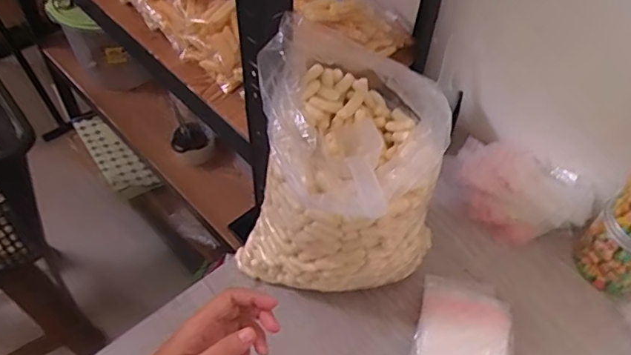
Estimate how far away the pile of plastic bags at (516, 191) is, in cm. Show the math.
Edges: (455, 158), (587, 220)
Real size ~ 19.8 cm
Apparent size = sqrt((587 - 455)**2 + (220 - 158)**2) = 146 px
Focal length ~ 530 px
Depth = focal length * real size / apparent size = 530 * 19.8 / 146 = 71.9 cm
